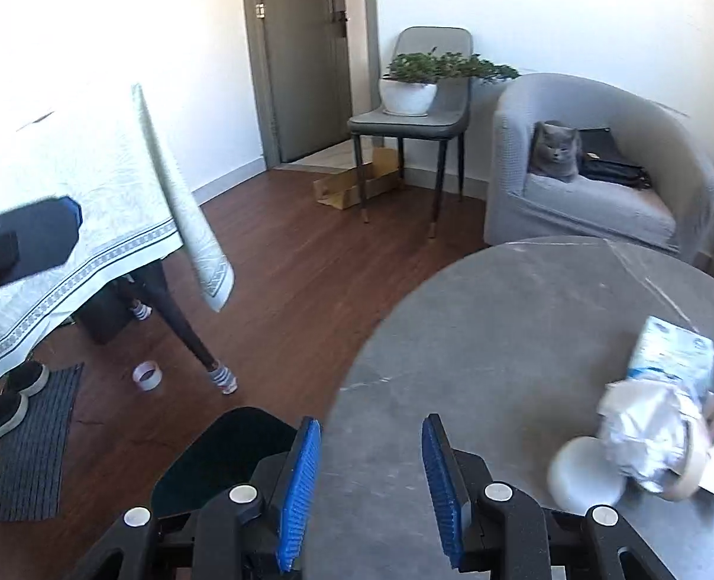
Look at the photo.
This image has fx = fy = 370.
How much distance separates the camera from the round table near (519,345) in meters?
The round table near (519,345) lies at roughly 0.208 m from the camera.
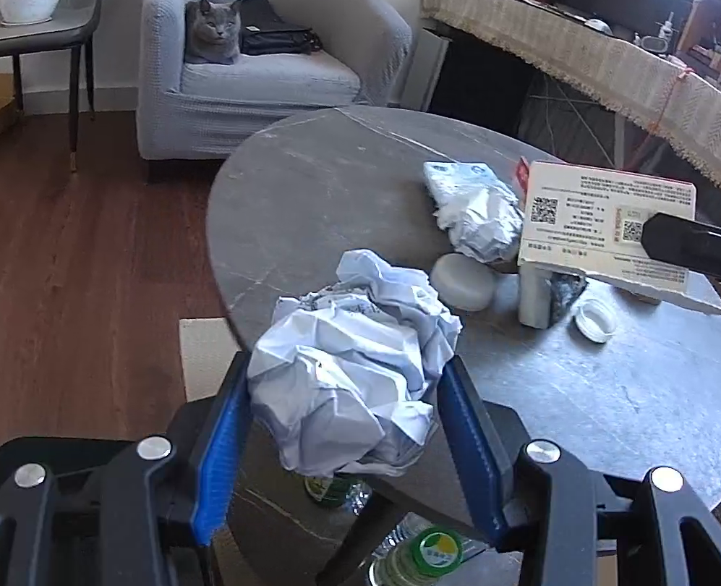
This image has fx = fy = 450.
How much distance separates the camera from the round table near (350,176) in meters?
The round table near (350,176) lies at roughly 0.335 m from the camera.
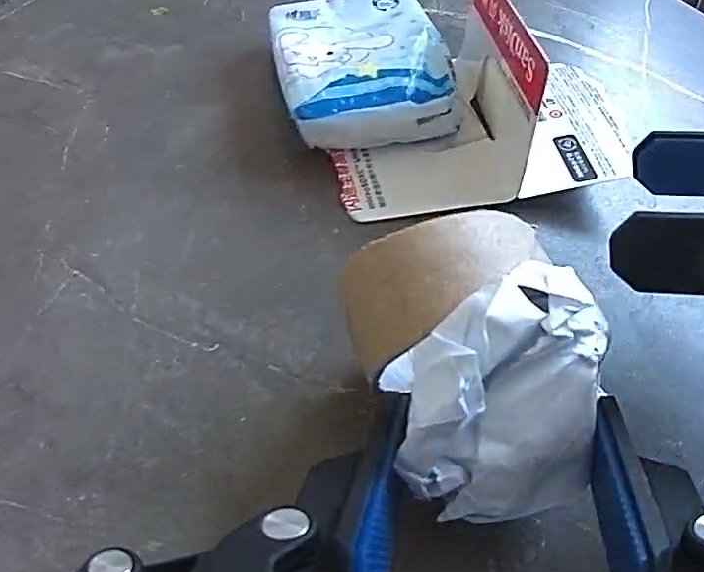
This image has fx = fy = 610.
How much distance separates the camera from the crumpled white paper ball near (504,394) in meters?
The crumpled white paper ball near (504,394) lies at roughly 0.098 m from the camera.
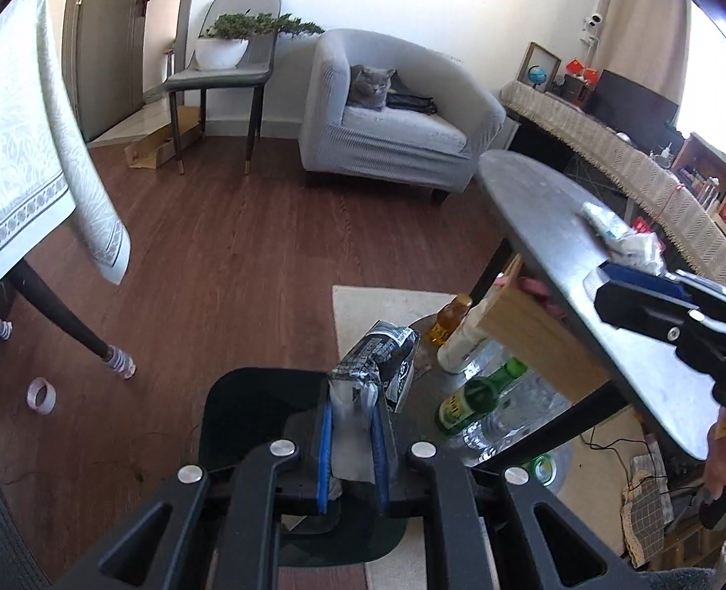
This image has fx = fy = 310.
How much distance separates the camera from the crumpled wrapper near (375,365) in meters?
The crumpled wrapper near (375,365) lies at roughly 0.119 m from the camera.
